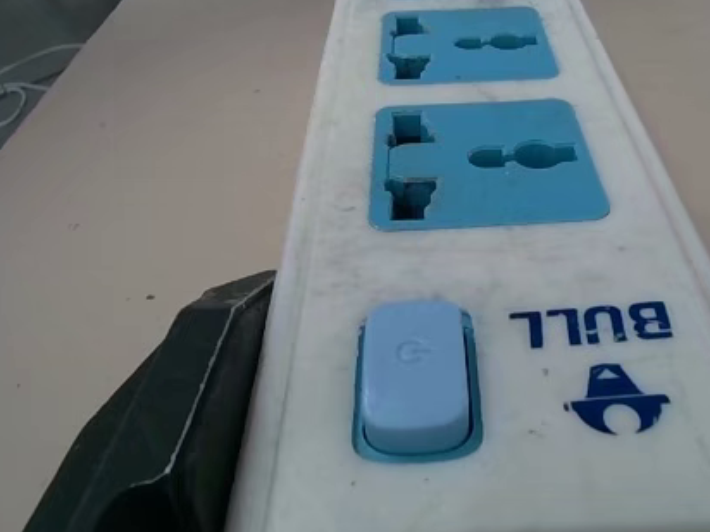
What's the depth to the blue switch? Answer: 67 mm
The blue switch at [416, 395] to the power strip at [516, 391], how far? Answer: 11 mm
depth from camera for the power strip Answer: 71 mm
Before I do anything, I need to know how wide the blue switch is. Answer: 11 mm
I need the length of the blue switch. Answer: 16 mm
